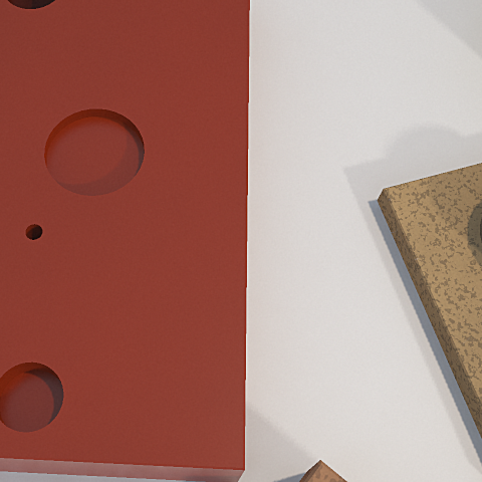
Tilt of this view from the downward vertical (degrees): 24°
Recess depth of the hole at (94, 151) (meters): 0.005 meters
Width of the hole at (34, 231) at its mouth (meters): 0.005 meters
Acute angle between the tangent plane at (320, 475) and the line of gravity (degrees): 89°
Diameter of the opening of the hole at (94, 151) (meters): 0.032 meters
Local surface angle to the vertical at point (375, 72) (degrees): 90°
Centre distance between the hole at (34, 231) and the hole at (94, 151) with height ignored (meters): 0.033 meters
